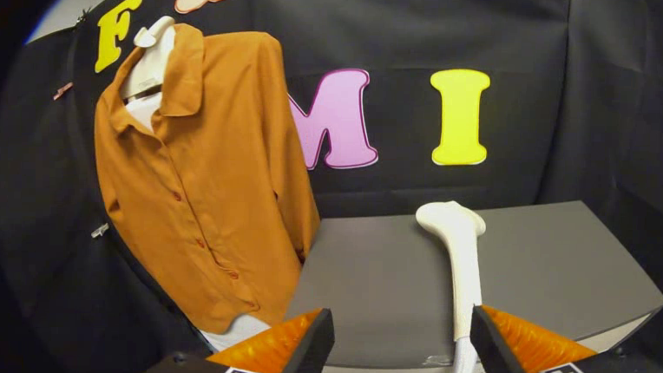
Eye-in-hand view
The camera is separated from pixel (560, 139) by 25.0 inches.
The camera's distance to the white garment steamer at (461, 264) comes out to 11.9 inches.
Comparing pixel (569, 199) and the orange shirt at (210, 181), the more distant object is pixel (569, 199).
